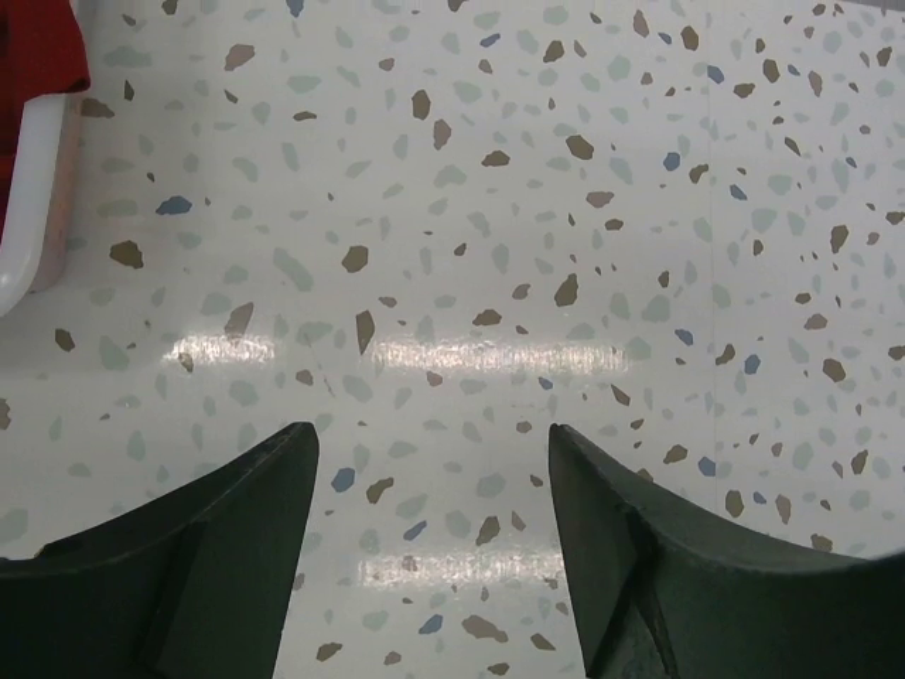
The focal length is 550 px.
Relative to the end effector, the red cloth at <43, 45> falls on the left.
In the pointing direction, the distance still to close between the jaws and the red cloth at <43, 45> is 14.8 cm.
